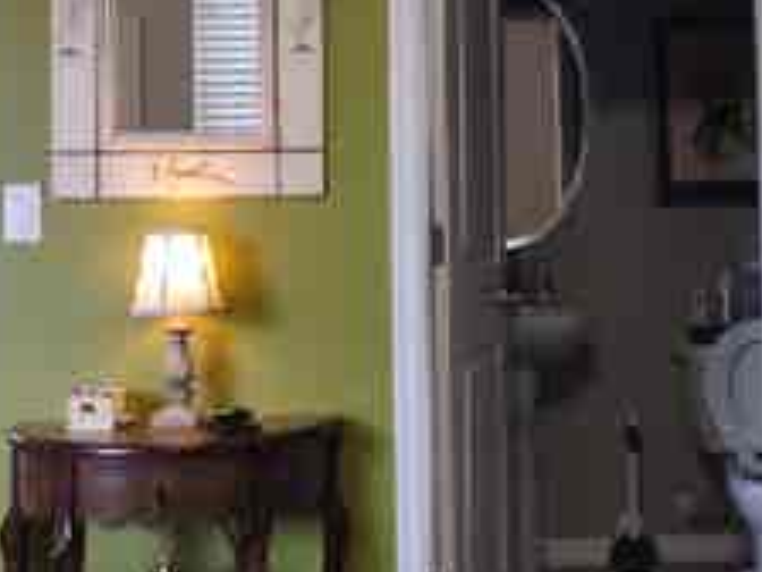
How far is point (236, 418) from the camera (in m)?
2.498
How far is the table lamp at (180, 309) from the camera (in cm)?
254.6
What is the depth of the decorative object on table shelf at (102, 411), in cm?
253.5
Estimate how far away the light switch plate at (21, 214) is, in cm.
270.7
